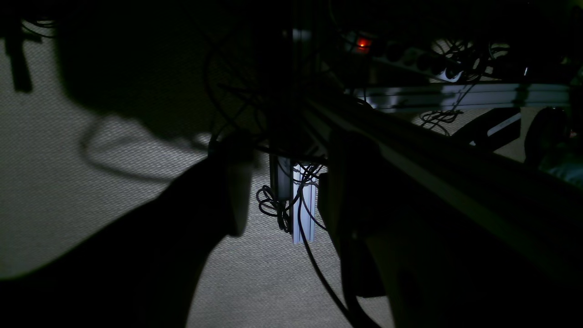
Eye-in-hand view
Pixel (225, 265) and pixel (83, 107): which of them is farther from the lens?
[A] pixel (225, 265) [B] pixel (83, 107)
[A]
Pixel (201, 308) and pixel (33, 244): which of them is farther from the lens?
[A] pixel (201, 308) [B] pixel (33, 244)
[A]
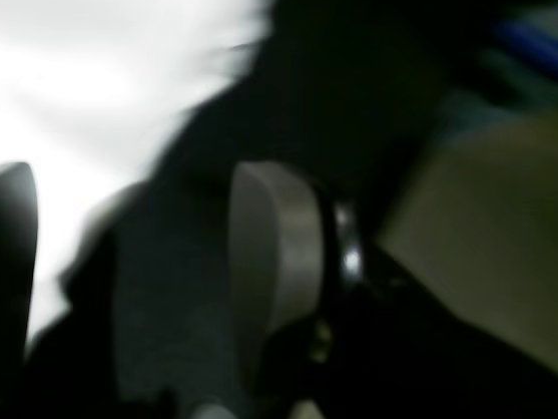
Pixel (62, 250) and pixel (234, 414): which of them is farther from the lens?
[A] pixel (62, 250) [B] pixel (234, 414)
[B]
Pixel (350, 280) and pixel (153, 247): which of them is farther from the lens?
[A] pixel (153, 247) [B] pixel (350, 280)
[A]
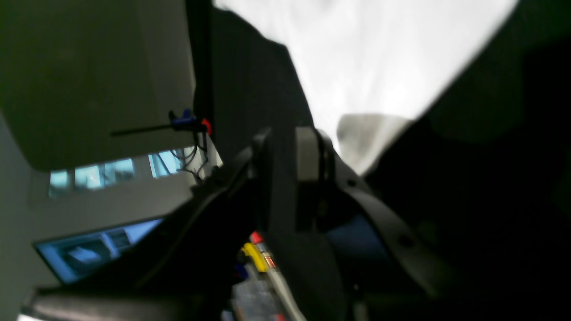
Pixel (135, 134) and pixel (31, 284): which of them is farther from the lens?
[A] pixel (31, 284) [B] pixel (135, 134)
[A]
Pixel (151, 75) and pixel (408, 94): which of them is farther from the lens?
[A] pixel (151, 75) [B] pixel (408, 94)
[A]
